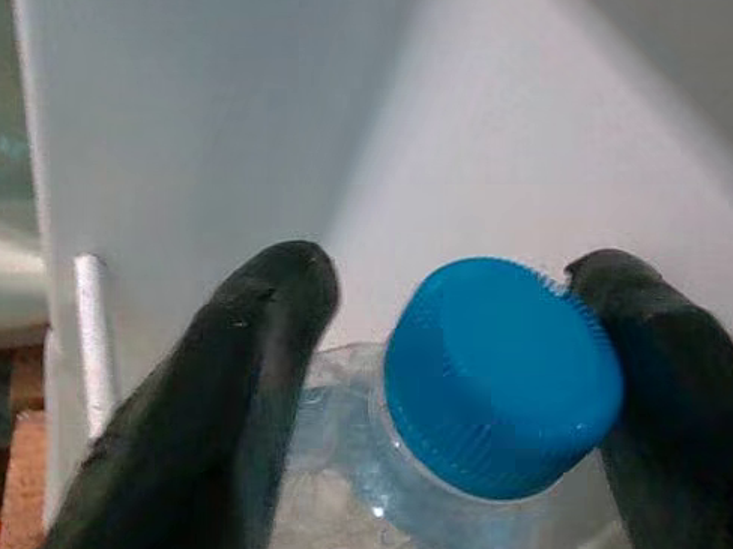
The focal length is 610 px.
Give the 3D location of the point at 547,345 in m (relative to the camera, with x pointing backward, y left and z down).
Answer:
(-0.077, -0.023, 0.009)

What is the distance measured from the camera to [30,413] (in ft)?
1.217

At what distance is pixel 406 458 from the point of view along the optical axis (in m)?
0.088

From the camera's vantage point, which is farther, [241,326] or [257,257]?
[257,257]

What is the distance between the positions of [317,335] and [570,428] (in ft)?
0.131

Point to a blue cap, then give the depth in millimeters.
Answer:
[502, 372], 74 millimeters

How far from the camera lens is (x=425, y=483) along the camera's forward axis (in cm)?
9.0

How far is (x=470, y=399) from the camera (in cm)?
7.2

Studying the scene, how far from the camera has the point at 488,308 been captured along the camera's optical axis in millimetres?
81

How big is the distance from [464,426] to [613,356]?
0.074ft

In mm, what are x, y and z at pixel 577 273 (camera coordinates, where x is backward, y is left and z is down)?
(-99, -35, 0)

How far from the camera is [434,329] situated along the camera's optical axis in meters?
0.078

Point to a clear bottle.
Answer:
(364, 525)

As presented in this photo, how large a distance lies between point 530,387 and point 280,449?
0.105ft

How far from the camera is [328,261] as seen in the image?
10.4 cm

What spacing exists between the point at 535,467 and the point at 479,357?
15mm

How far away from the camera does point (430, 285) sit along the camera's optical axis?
0.270 ft
